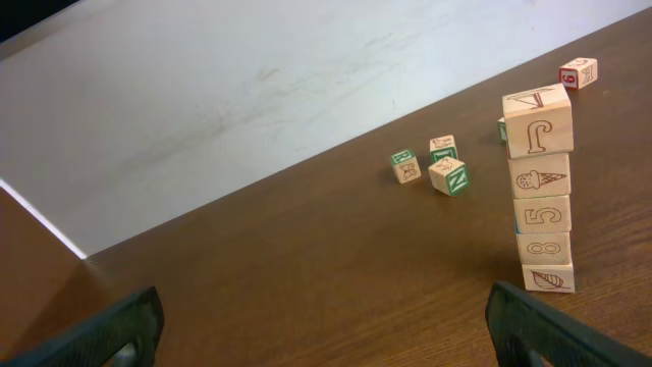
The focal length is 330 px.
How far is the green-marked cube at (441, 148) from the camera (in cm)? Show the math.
Real size ≈ 3.0 cm
Edge pixels: (430, 151), (455, 146)
Size in the image = √((455 − 430)² + (151 − 146)²) = 25 px
Depth = focal length × real size / size in the image = 330 × 3.0 / 25 = 39.6 cm
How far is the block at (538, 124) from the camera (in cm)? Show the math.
Real size ≈ 3.8 cm
Edge pixels: (534, 89), (543, 154)
Size in the image = √((543 − 534)² + (154 − 89)²) = 66 px
Depth = focal length × real size / size in the image = 330 × 3.8 / 66 = 19.0 cm
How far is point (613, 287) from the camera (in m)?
0.231
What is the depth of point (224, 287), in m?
0.415
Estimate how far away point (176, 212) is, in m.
0.661
